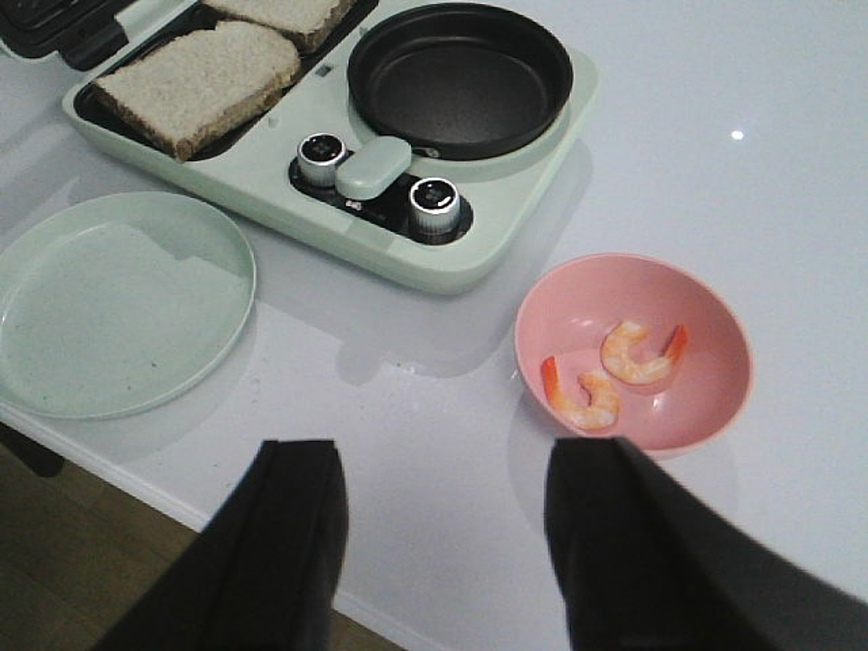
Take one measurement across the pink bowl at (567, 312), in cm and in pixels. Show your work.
True size ≈ 13.2 cm
Edges: (517, 319), (750, 384)
Size in pixels = √((750 − 517)² + (384 − 319)²) = 242 px
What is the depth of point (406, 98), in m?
0.51
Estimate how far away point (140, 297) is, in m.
0.47
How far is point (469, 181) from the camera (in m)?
0.46
